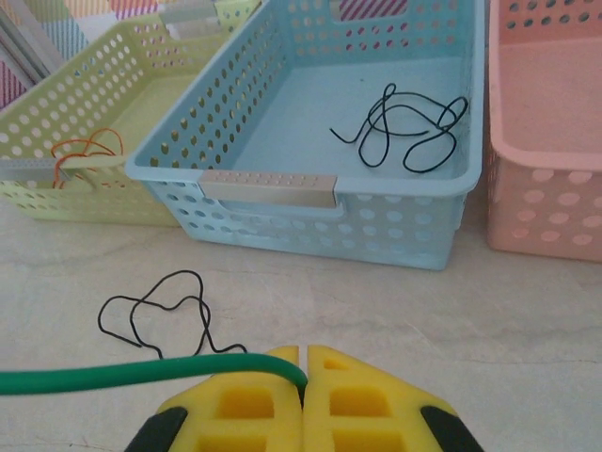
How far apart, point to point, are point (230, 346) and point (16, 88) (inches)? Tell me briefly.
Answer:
The segment joining point (230, 346) and point (16, 88) has a length of 29.0 inches.
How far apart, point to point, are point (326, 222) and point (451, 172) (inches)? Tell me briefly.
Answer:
The segment joining point (326, 222) and point (451, 172) has a length of 4.8 inches.
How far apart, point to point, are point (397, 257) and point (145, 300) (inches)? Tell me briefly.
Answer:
The segment joining point (397, 257) and point (145, 300) has a length of 7.1 inches.
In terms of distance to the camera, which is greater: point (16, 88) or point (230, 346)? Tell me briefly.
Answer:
From the camera's viewpoint, the farther of point (16, 88) and point (230, 346) is point (16, 88).
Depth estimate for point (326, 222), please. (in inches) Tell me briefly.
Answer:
The estimated depth of point (326, 222) from the camera is 8.5 inches.
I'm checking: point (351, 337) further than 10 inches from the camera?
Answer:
Nope.
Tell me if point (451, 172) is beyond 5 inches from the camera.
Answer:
Yep.
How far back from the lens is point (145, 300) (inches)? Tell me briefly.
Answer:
Point (145, 300) sits 10.5 inches from the camera.
